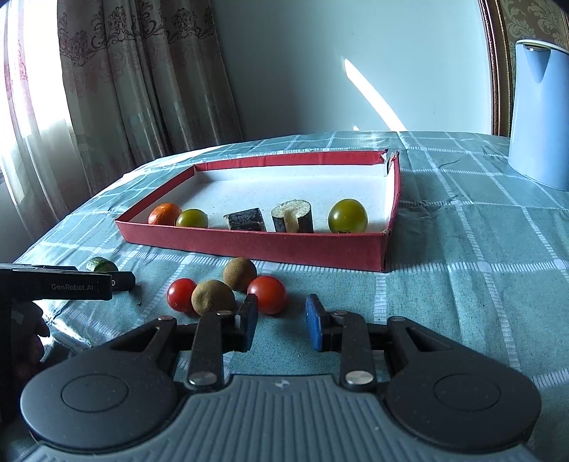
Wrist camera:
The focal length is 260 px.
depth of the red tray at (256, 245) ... 21.6 cm
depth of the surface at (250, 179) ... 39.6 cm
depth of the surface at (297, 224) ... 21.7 cm
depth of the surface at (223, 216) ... 31.3 cm
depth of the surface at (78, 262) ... 29.5 cm
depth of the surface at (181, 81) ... 104.1 cm
